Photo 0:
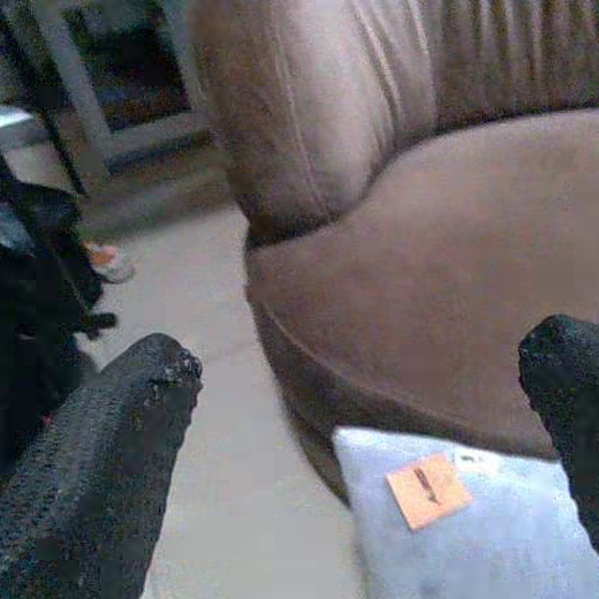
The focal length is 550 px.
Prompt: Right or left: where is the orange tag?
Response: right

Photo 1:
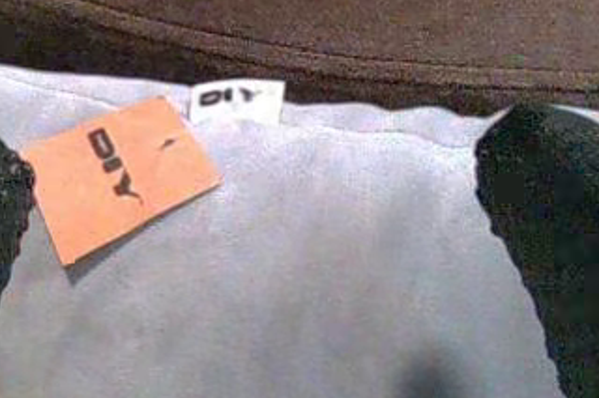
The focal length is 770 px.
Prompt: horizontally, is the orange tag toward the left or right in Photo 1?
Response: left

